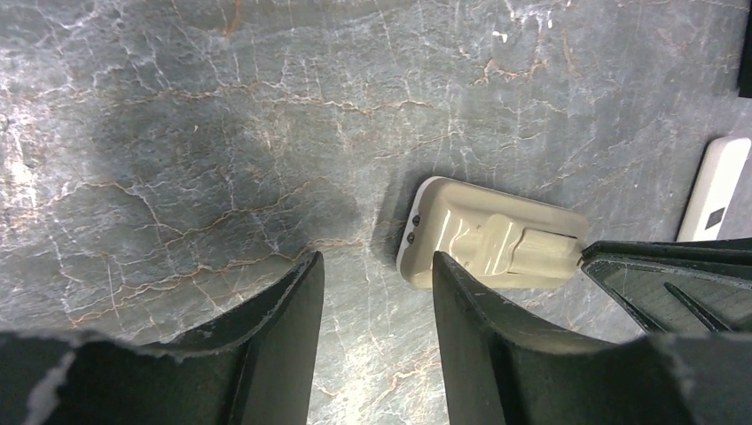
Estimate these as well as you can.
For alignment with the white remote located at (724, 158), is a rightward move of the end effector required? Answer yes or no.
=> yes
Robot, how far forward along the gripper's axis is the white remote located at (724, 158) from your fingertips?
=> 162 millimeters
